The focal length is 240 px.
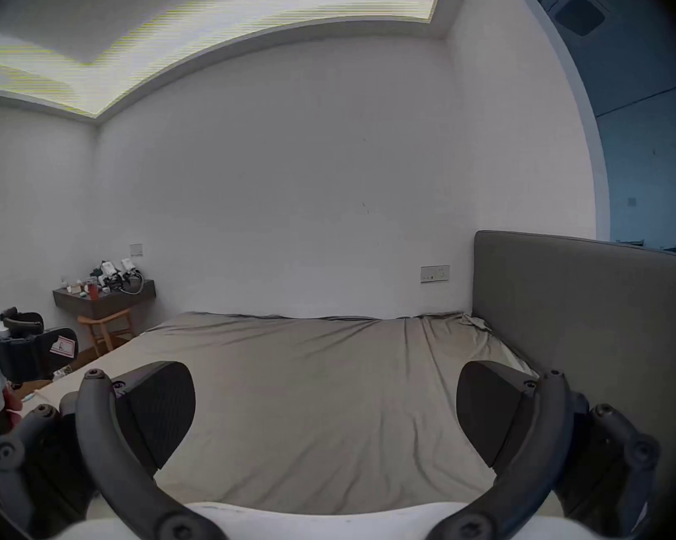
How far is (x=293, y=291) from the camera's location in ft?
4.58

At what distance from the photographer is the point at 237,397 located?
69.9 centimetres

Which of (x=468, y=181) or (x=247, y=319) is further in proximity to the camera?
(x=247, y=319)

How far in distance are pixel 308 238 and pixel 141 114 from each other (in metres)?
1.84

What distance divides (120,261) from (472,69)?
117.09 inches

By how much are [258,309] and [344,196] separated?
87.9cm

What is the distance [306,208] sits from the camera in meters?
1.29

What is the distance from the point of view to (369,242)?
1.31m

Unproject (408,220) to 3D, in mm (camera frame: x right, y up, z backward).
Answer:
(400, 276, -1268)

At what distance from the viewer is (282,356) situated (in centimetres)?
98.5

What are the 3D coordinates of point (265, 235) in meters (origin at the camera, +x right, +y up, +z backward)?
(-0.429, 0.202, -1.338)

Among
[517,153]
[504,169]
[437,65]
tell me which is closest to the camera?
[517,153]

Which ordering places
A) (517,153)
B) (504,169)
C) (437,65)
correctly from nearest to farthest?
(517,153)
(504,169)
(437,65)

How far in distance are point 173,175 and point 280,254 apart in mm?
988

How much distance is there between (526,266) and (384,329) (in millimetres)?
767

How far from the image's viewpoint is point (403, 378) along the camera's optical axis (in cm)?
79.7

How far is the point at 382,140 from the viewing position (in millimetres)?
1188

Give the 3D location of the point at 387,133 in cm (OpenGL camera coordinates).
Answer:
(29.1, 77.1, -117.7)

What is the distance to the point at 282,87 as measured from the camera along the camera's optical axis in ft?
3.76

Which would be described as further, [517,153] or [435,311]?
[435,311]

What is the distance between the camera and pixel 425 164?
3.928 ft

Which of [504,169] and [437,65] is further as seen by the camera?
[437,65]

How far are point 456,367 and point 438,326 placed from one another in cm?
39.4
